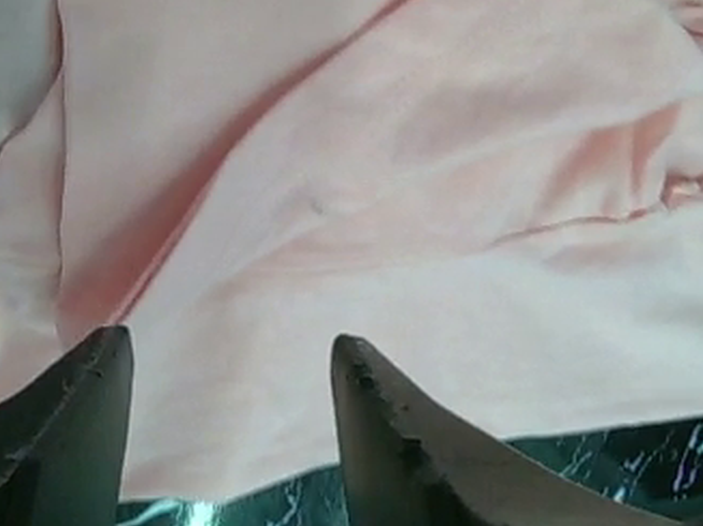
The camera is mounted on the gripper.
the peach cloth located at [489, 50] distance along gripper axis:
4.8 inches
